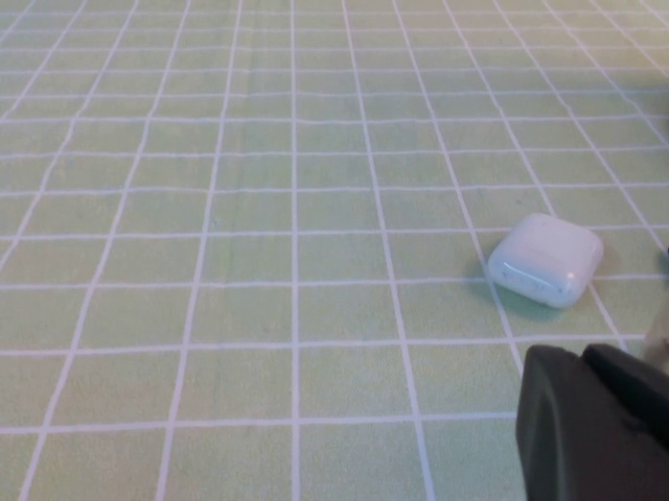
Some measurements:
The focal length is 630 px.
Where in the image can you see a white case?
column 546, row 258

